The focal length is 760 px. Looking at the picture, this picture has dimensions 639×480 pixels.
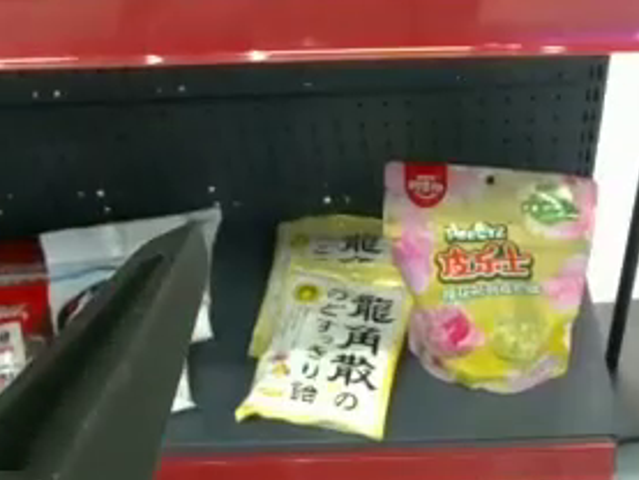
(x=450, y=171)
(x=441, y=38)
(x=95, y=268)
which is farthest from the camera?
(x=95, y=268)

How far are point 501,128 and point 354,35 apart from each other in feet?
1.445

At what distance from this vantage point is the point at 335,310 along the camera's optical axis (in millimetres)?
731

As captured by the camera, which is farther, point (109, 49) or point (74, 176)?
point (74, 176)

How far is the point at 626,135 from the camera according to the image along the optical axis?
168.9 centimetres

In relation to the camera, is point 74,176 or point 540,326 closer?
point 540,326

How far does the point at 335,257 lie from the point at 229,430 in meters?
0.213

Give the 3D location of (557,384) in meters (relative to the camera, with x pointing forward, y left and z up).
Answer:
(0.658, -0.217, -0.132)

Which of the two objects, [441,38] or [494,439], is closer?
[441,38]

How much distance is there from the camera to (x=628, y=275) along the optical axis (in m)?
1.085

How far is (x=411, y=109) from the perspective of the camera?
2.507 ft

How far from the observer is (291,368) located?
2.238 ft

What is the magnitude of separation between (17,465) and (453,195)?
1.770 feet

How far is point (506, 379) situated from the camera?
0.652 m

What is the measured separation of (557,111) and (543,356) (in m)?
0.262

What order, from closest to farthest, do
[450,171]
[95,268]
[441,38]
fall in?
[441,38] → [450,171] → [95,268]

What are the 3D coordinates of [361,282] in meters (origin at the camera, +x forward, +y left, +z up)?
(0.757, -0.044, -0.044)

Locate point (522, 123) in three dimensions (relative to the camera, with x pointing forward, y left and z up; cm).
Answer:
(76.2, -21.0, 11.9)

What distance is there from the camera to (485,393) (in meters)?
0.662

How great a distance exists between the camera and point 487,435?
0.633 metres

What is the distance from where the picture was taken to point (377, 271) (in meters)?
0.772

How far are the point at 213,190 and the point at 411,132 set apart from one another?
0.756ft

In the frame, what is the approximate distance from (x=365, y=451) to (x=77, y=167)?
0.443 metres
